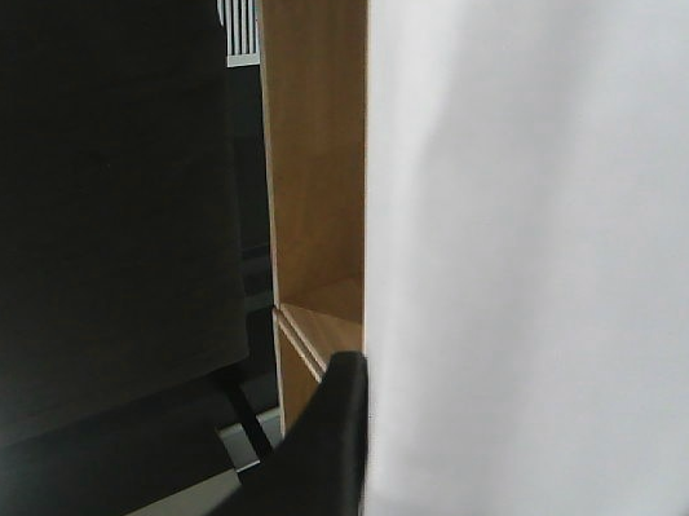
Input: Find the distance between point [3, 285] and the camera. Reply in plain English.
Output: The distance from the camera to point [3, 285] is 95.0cm.
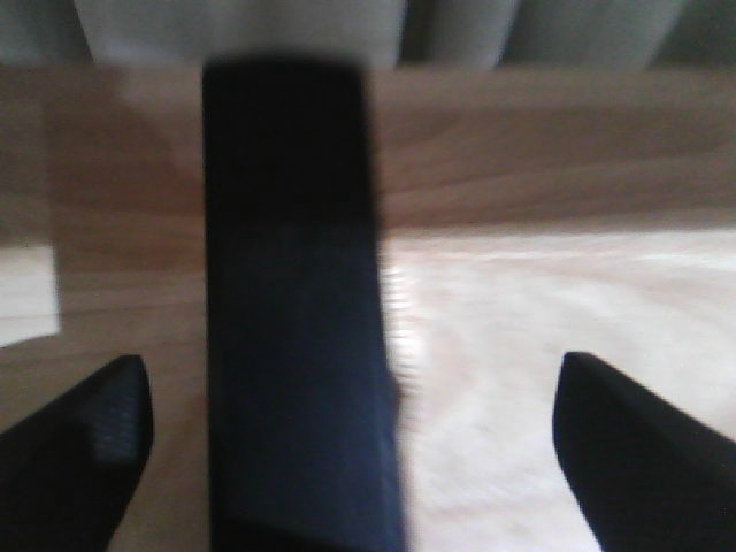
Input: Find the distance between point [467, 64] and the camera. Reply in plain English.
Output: The distance from the camera to point [467, 64] is 26.7cm.
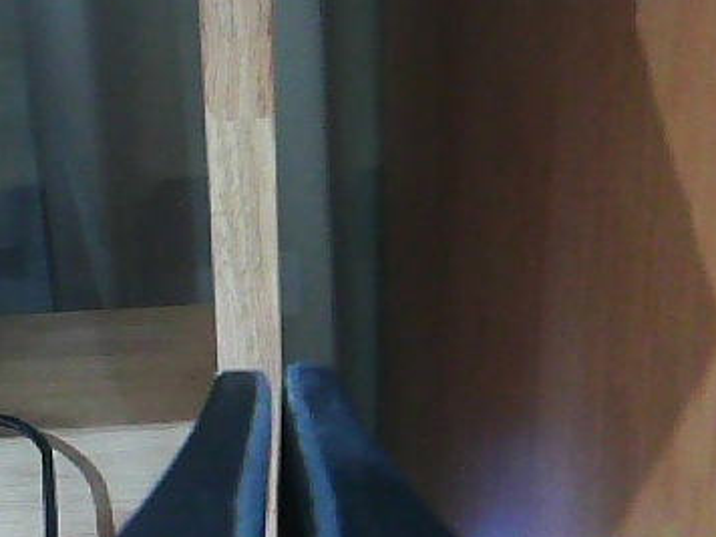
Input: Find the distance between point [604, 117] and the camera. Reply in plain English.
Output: The distance from the camera to point [604, 117] is 38.6cm.
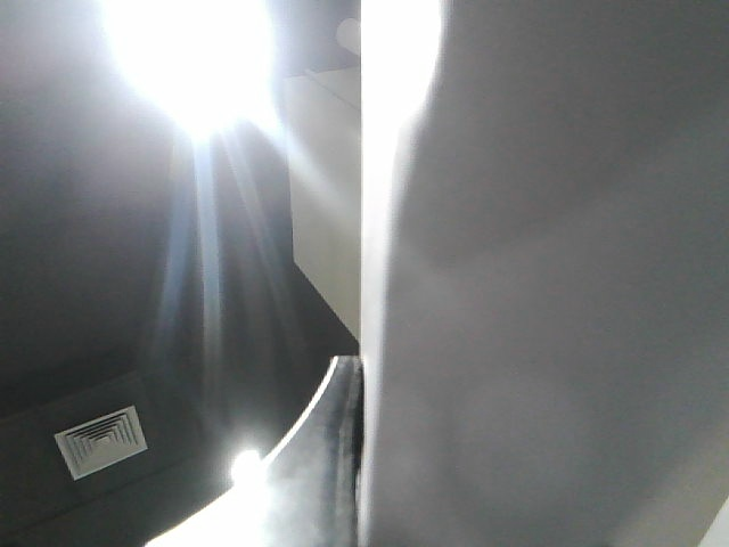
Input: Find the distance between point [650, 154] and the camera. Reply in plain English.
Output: The distance from the camera to point [650, 154] is 6.2cm.
